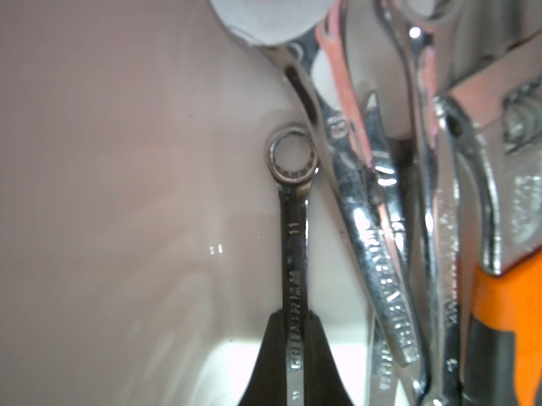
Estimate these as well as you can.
**How far is the orange-and-black-handled adjustable wrench at [520, 103] displaced sideways from the gripper fingers?
A) left: 5.6 cm
B) right: 5.6 cm**
B

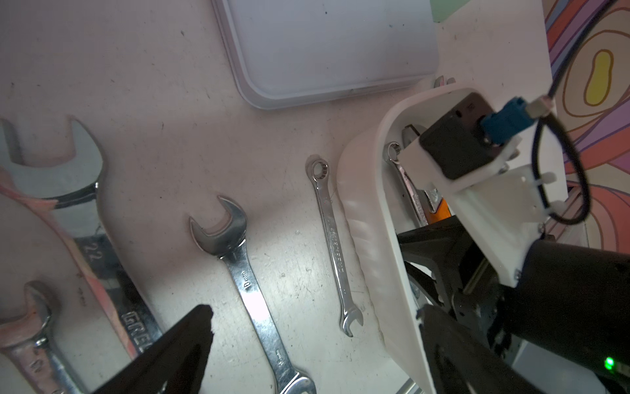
**How far is the small wrench at [351, 312] displaced sideways from the gripper fingers?
A) right: 3.2 cm
B) left: 3.2 cm**
A

